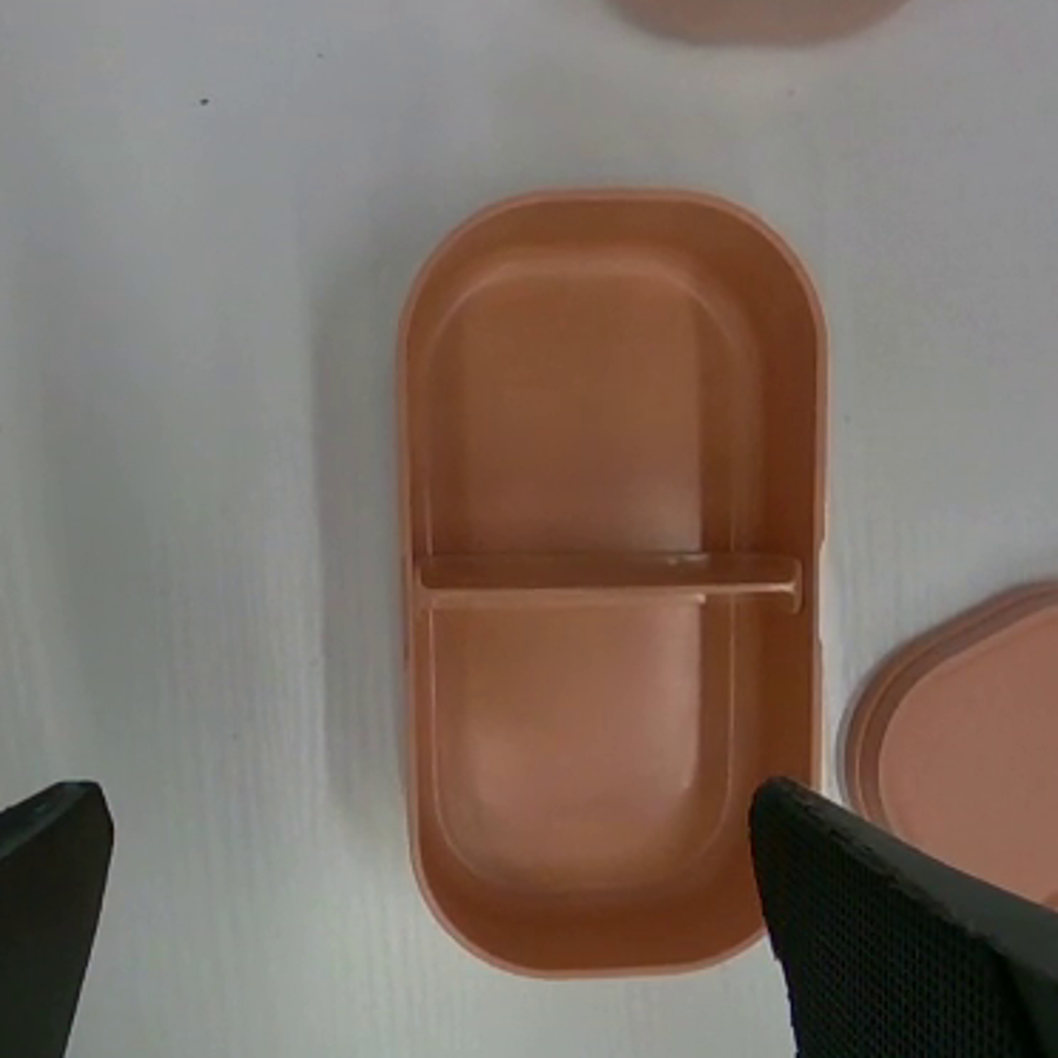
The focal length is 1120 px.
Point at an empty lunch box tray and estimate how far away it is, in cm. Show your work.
Location: (612, 408)
Edge pixels: (612, 191), (612, 976)
Size in pixels = 976 - 191 = 785 px
Physical size ≈ 19.3 cm
Depth = focal length · physical size / size in pixels = 1120 · 19.3 / 785 = 27.5 cm
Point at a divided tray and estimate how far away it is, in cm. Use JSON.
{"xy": [612, 578], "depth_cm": 28.3}
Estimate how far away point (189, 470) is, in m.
0.297
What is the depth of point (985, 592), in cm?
31.3
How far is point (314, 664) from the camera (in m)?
0.305
